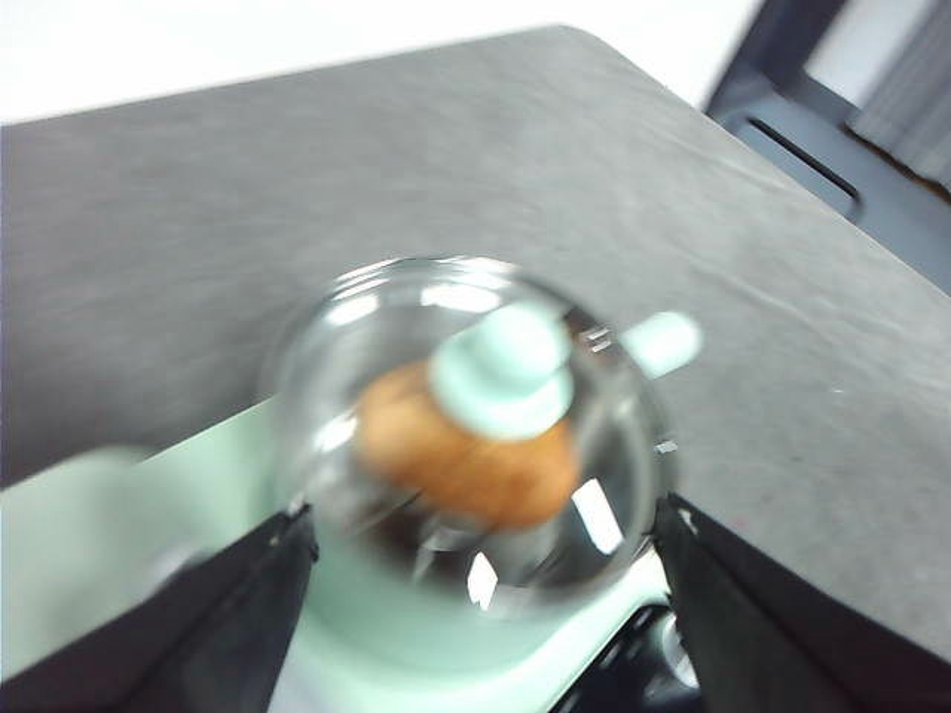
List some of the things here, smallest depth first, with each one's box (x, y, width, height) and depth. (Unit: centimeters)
mint green toy stove: [0, 258, 698, 454], 21.5 cm
brown toy food: [357, 361, 223, 168], 25.3 cm

